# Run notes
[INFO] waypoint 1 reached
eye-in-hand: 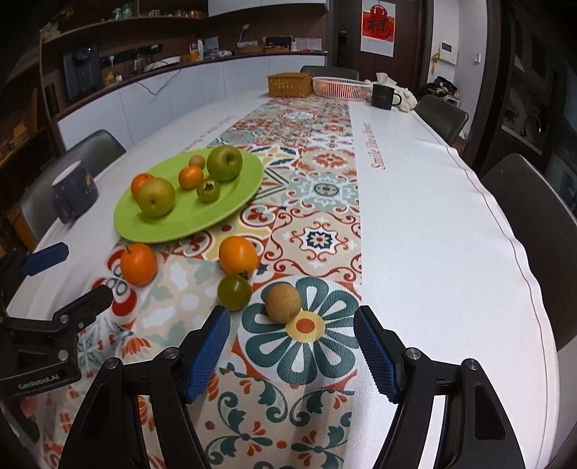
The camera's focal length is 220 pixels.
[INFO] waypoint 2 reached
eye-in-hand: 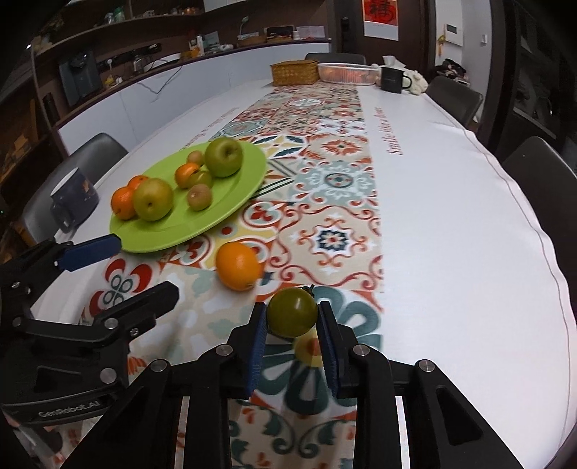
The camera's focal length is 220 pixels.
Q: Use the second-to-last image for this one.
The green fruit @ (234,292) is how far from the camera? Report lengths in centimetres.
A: Roughly 15.9 cm
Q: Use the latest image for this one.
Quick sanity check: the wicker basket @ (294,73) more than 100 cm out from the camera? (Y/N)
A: N
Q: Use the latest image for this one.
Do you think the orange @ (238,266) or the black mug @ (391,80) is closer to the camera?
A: The orange
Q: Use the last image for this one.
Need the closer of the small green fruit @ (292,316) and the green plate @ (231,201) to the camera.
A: The small green fruit
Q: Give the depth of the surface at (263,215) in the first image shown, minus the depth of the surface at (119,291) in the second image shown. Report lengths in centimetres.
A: 7.5 cm
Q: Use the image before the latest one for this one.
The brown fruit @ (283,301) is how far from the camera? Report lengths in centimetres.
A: Roughly 15.3 cm
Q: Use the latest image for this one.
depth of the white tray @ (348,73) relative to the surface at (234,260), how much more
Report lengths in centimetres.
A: Roughly 48.7 cm
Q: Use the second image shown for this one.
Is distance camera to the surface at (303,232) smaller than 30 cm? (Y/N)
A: Y
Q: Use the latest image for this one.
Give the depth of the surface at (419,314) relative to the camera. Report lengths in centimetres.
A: Roughly 14.1 cm
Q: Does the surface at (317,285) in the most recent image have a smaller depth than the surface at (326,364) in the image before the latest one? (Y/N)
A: N
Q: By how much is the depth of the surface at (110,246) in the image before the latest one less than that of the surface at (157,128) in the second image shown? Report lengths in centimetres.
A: 77.0 cm
